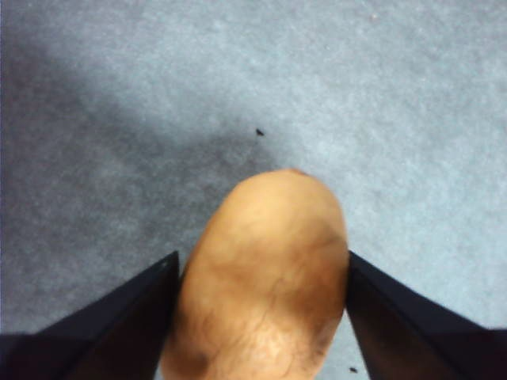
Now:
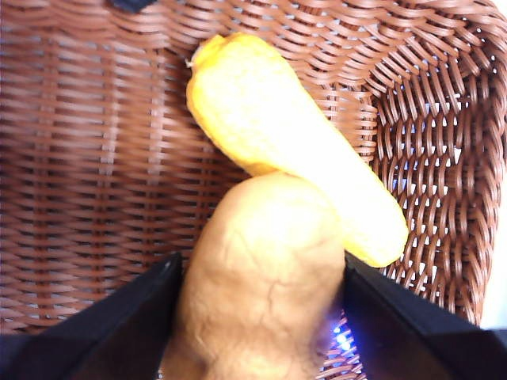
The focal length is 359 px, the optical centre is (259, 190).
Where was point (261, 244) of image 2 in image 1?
moved
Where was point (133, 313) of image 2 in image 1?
on the gripper
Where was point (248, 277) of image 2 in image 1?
moved
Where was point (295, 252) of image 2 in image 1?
moved
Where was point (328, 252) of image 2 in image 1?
moved
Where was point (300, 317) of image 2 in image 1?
moved
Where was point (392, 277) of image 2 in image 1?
on the gripper
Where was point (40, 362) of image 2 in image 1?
on the gripper
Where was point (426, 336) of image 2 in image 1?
on the gripper
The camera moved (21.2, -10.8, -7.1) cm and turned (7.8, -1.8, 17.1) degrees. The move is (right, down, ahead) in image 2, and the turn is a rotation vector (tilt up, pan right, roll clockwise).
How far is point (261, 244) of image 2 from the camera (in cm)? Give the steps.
In image 1: it moved, so can't triangulate
Depth by eye ≈ 10.8 cm
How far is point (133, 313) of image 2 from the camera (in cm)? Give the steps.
In image 1: it moves with the camera, so can't triangulate
Depth by eye ≈ 9.5 cm
